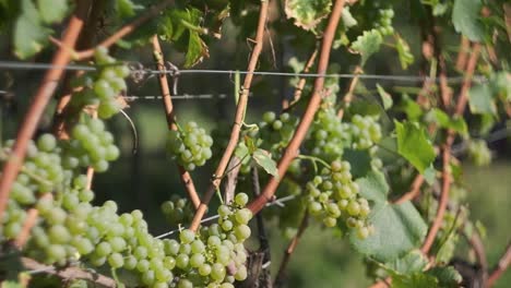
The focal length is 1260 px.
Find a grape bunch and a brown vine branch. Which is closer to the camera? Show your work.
Grape bunch: at (337, 199), depth ≈ 202.2 cm
Brown vine branch: at (447, 150), depth ≈ 254.1 cm
Comparison: 202.2 < 254.1
Answer: grape bunch
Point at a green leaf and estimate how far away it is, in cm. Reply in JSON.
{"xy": [388, 223], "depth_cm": 210.8}
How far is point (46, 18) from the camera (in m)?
1.54
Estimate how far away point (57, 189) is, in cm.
158.6
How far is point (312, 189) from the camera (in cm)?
204.1
